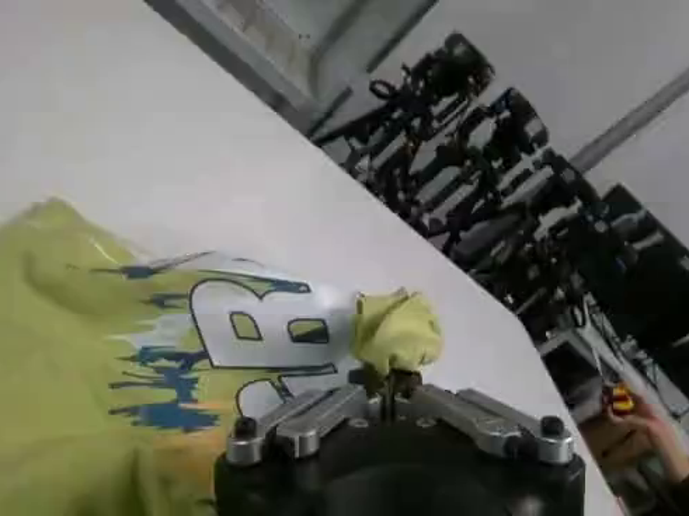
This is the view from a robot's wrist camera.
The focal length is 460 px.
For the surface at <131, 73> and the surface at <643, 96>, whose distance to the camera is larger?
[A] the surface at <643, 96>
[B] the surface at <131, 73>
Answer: A
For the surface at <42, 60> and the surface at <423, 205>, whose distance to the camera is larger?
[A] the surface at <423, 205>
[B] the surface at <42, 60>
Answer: A
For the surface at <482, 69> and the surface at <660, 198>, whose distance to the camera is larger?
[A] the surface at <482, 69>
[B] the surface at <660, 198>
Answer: B
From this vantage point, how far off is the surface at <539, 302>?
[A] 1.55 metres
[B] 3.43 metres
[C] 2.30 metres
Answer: A
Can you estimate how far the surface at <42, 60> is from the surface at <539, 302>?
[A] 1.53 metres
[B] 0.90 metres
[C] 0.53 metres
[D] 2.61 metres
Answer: A
